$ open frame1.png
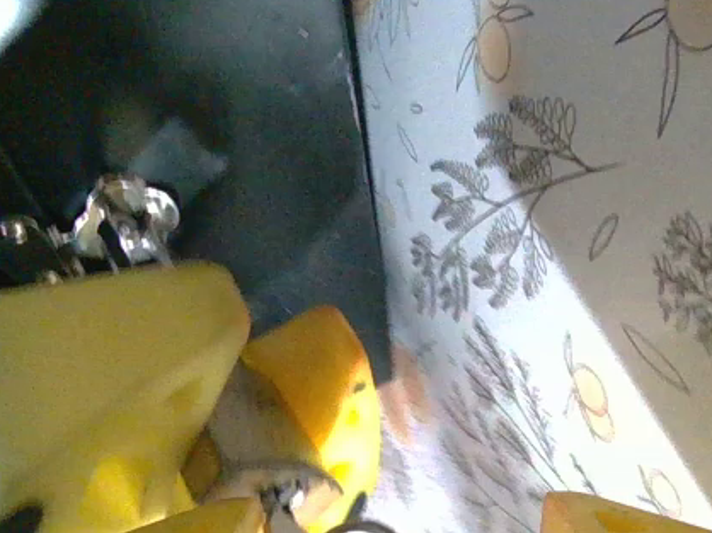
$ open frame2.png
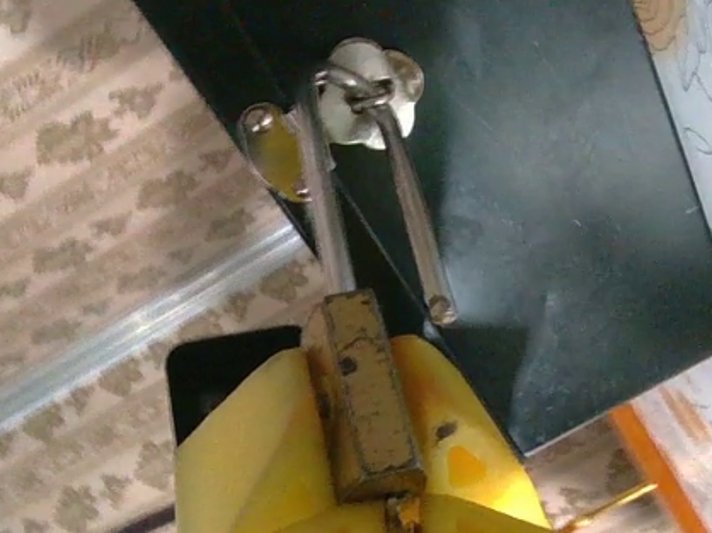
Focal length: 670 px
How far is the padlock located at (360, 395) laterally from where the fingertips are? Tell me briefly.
0.006 m left or so.
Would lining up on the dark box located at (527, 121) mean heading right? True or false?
True.
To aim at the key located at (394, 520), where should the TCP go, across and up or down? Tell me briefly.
Shift 0.001 m left and 0.009 m up.
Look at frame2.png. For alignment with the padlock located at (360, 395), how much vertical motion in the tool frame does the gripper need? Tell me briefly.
Offset is 0.021 m up.
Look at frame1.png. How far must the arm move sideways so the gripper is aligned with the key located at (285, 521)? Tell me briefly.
Looks like 0.018 m left.
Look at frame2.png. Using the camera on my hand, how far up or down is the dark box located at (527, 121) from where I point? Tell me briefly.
Moving 0.042 m up aligns it.
